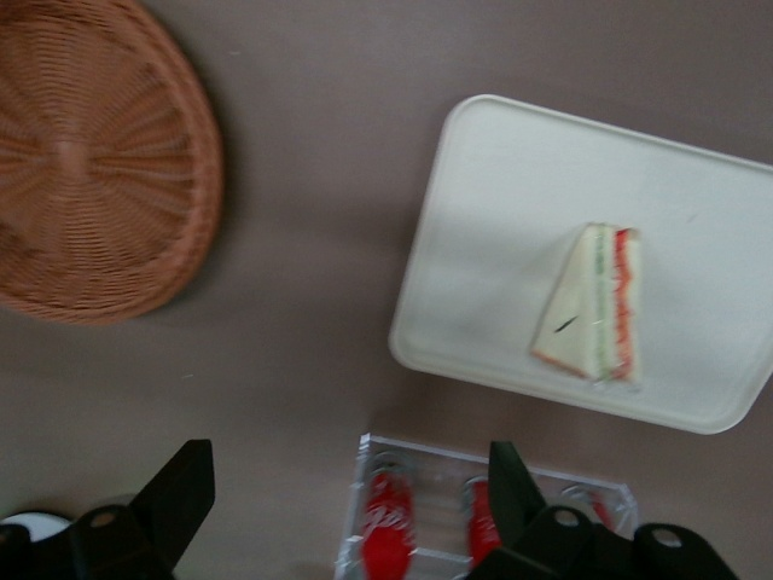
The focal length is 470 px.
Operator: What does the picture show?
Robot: A robot gripper's view of a surface with a round wicker item, a pale tray holding a sandwich wedge, and a clear container of red bottles or cans.
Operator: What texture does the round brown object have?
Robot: It has a woven wicker texture with strands radiating from its center.
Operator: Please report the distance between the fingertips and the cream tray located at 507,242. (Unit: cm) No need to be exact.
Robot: Around 32 centimetres.
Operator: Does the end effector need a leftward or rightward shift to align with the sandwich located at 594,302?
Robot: Right.
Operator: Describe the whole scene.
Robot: A plain grayish-brown surface is seen from above, with a round woven wicker item at the upper left and a pale tray holding a wedge-shaped sandwich at the right. At the bottom, a clear container holds red drink bottles or cans with white lettering. Two dark gripper fingers reach in from the lower edge, and part of a white object shows at the lower left.
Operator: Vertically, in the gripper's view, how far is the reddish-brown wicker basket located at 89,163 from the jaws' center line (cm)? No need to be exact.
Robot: 13 centimetres up.
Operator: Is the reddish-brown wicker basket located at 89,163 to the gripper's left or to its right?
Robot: Left.
